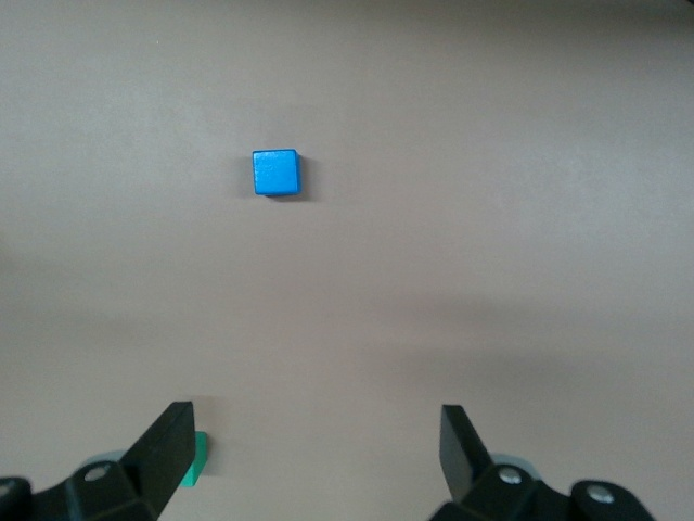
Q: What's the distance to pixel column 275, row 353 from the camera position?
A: 0.565 m
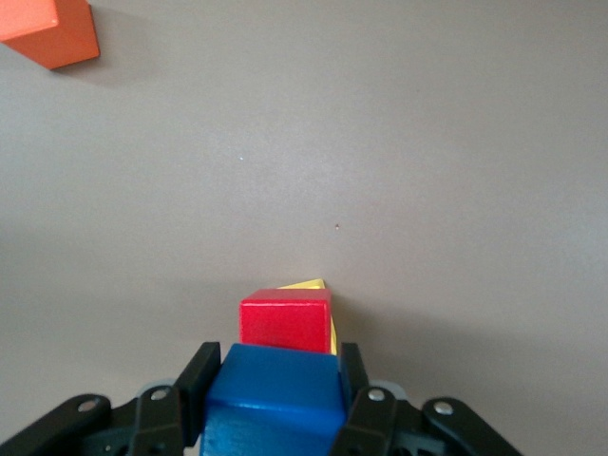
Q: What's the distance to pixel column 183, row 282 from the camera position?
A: 0.304 m
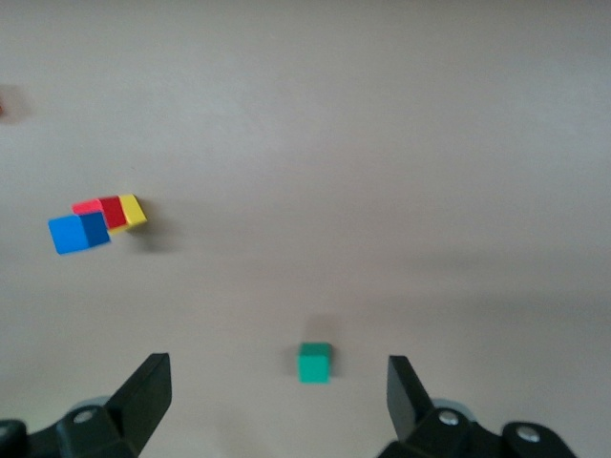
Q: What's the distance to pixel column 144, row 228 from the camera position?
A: 0.640 m
